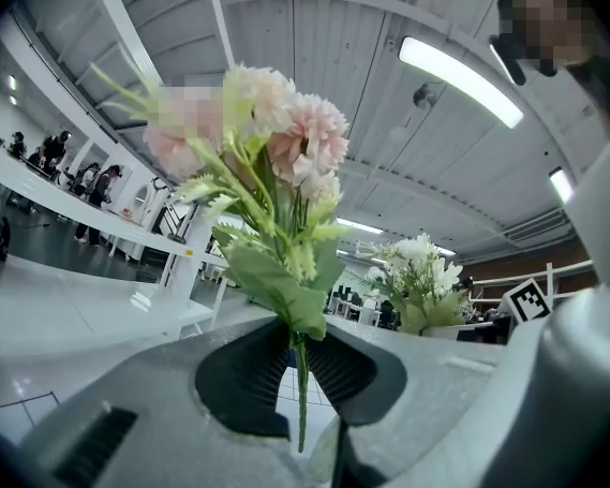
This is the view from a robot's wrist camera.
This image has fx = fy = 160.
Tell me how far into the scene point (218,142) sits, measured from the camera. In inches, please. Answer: 2.7 inches
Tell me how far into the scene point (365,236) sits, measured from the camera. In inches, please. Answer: 158.8 inches
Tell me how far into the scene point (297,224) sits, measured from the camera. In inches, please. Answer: 3.6 inches
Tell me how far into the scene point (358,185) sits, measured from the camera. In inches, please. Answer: 107.7 inches
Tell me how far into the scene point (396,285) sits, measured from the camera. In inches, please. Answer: 11.0 inches
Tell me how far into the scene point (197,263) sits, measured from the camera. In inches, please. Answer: 57.6 inches
